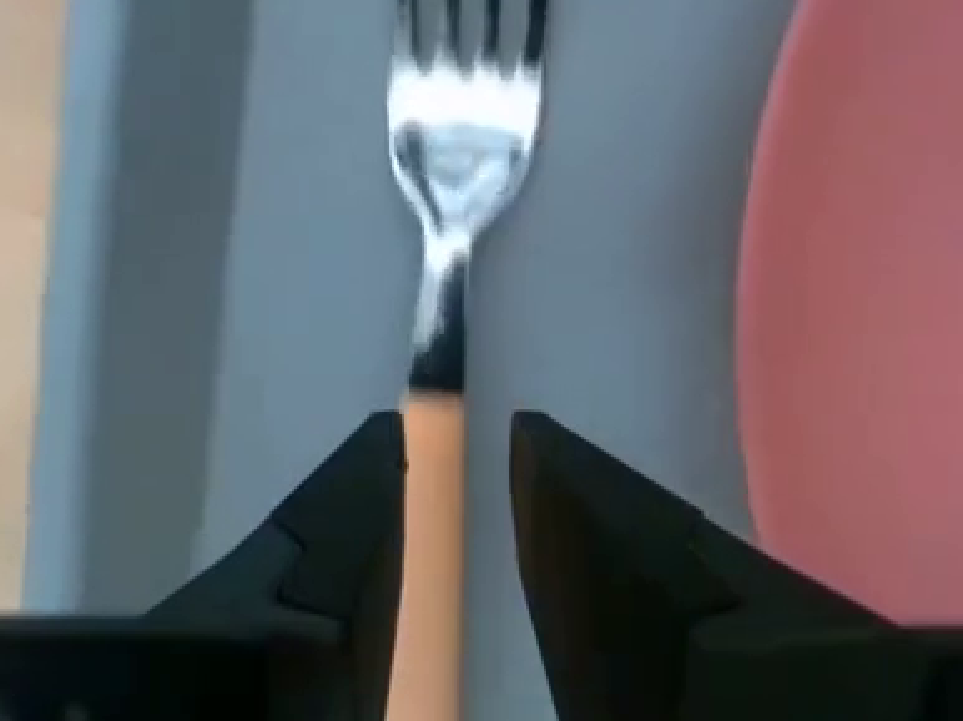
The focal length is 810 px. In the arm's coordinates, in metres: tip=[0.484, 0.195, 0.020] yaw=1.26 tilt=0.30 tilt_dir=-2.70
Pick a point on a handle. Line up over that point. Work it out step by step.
Handle: pixel (435, 477)
Spot straight below the gripper: (481, 400)
Error right in the picture ≈ -0.006 m
Error up in the picture ≈ -0.010 m
Picture right, in the arm's axes = (cos(yaw), sin(yaw)) = (cos(1.26), sin(1.26)) = (0.306, 0.952)
Picture up, in the arm's axes = (-sin(yaw), cos(yaw)) = (-0.952, 0.306)
Move = error right × picture right + error up × picture up = -0.006 × (0.306, 0.952) + (-0.010) × (-0.952, 0.306) = (0.008, -0.009) m
Goal = tip + move = (0.484, 0.195) + (0.008, -0.009) = (0.492, 0.186) m
Distance to move = √(0.008² + (-0.009)²) = 0.012 m
Lined up before moving (within 0.02 m)? 0.012 < 0.02, so yes
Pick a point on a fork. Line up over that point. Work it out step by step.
Fork: pixel (440, 230)
Spot straight below the gripper: (481, 400)
Error right in the picture ≈ -0.008 m
Error up in the picture ≈ 0.027 m
Picture right, in the arm's axes = (cos(yaw), sin(yaw)) = (cos(1.26), sin(1.26)) = (0.306, 0.952)
Picture up, in the arm's axes = (-sin(yaw), cos(yaw)) = (-0.952, 0.306)
Move = error right × picture right + error up × picture up = -0.008 × (0.306, 0.952) + 0.027 × (-0.952, 0.306) = (-0.028, 0.001) m
Goal = tip + move = (0.484, 0.195) + (-0.028, 0.001) = (0.456, 0.196) m
Distance to move = √((-0.028)² + 0.001²) = 0.028 m
Lined up before moving (within 0.02 m)? 0.028 ≥ 0.02, so no
